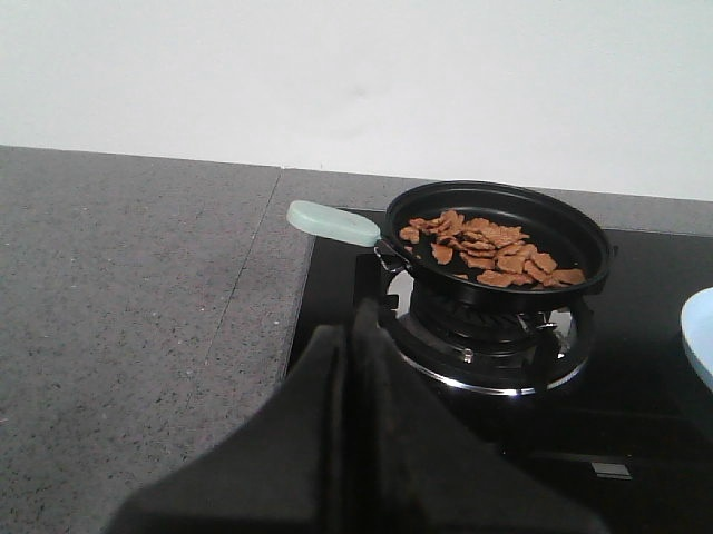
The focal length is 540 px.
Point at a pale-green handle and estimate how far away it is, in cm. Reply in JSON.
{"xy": [318, 219], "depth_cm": 34.3}
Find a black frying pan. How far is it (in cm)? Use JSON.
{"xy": [563, 233], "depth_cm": 44.9}
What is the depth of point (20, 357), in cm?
39.2
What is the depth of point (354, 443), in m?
0.095
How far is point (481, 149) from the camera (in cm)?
66.4
